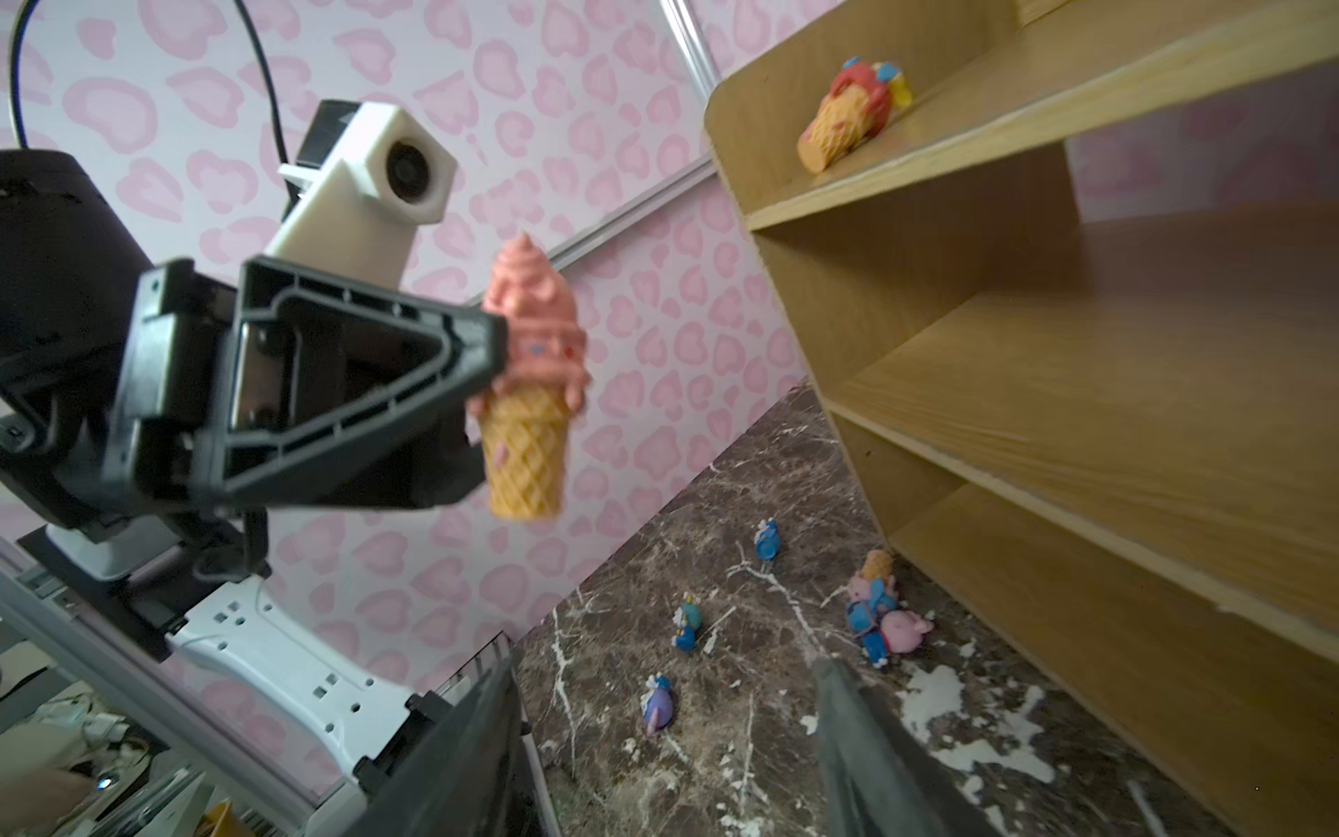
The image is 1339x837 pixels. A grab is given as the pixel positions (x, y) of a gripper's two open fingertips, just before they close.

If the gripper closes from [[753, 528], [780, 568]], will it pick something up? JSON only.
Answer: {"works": true}

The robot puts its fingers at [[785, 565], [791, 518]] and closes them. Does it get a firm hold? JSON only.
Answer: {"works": false, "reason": "slips"}

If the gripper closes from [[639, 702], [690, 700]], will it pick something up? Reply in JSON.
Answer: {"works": true}

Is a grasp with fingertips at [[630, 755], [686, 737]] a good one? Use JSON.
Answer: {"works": false, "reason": "slips"}

